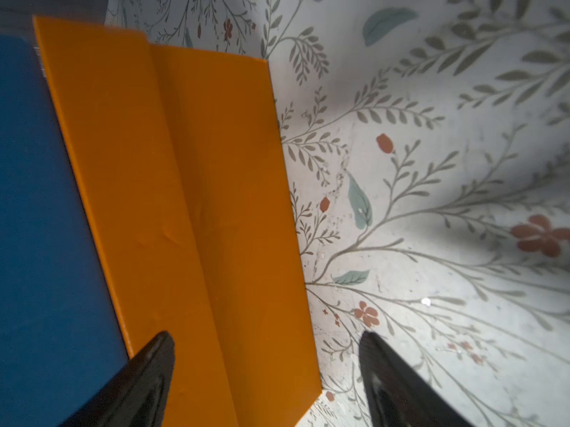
Q1. the depth at pixel (519, 201) (millimeters)? Answer in JSON.
A1. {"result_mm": 93}

Q2. How far apart are pixel (273, 281) and pixel (408, 199) in real space, point to point (millimeters)? Answer in JSON.
A2. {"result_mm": 97}

Q3. what depth is pixel (458, 139) at
(Unit: millimeters) Answer in JSON.
A3. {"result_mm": 101}

Q4. What's the range from the camera to pixel (273, 281) (millimeters)? Answer in JSON.
A4. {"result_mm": 168}

